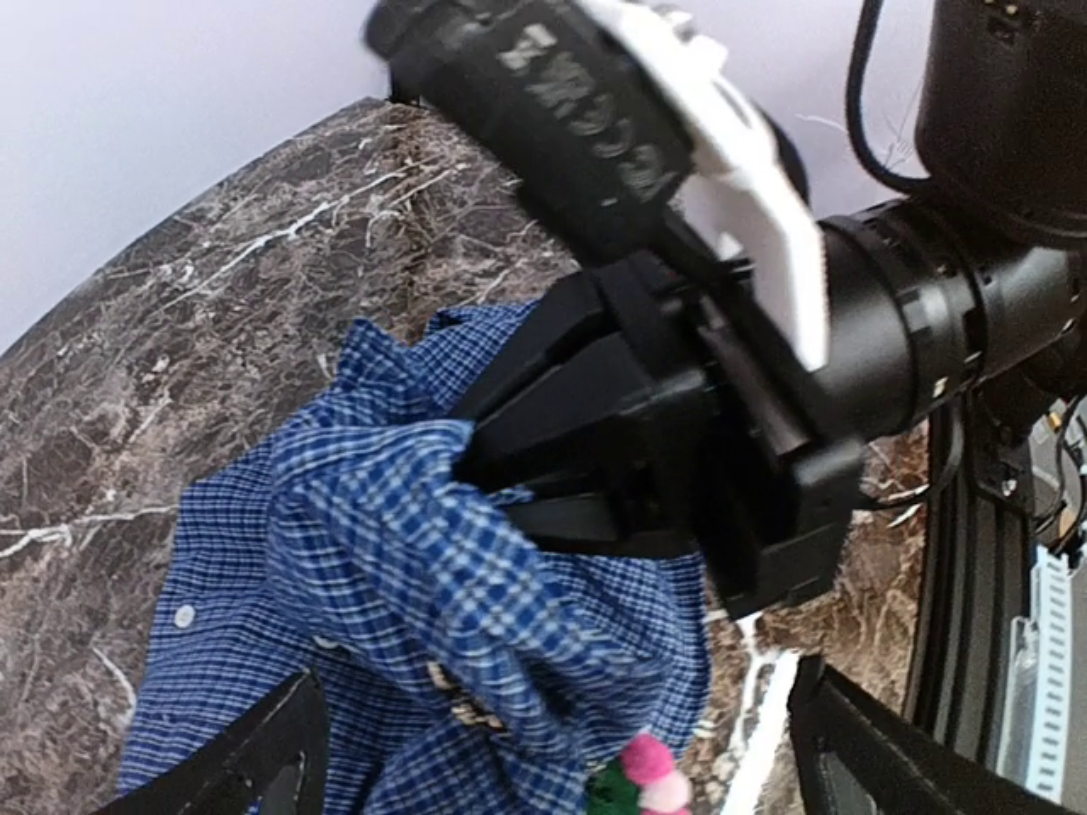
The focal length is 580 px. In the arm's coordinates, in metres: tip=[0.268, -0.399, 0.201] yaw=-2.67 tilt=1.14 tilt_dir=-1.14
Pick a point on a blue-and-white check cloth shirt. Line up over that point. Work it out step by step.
Blue-and-white check cloth shirt: pixel (333, 552)
Where the gripper would land: (534, 742)
Error right in the image ~ -0.048 m
Error up in the image ~ 0.037 m
Image right, in the arm's axes = (cos(yaw), sin(yaw)) = (cos(-2.67), sin(-2.67)) = (-0.891, -0.454)
Image up, in the arm's axes = (-sin(yaw), cos(yaw)) = (0.454, -0.891)
Move = error right * image right + error up * image up = -0.048 * (-0.891, -0.454) + 0.037 * (0.454, -0.891) = (0.060, -0.011) m
New position = tip + move = (0.268, -0.399) + (0.060, -0.011) = (0.328, -0.410) m
Distance to move = sqrt(0.060**2 + (-0.011)**2) = 0.061 m
Lined up before moving (within 0.02 m)? 0.061 >= 0.02, so no
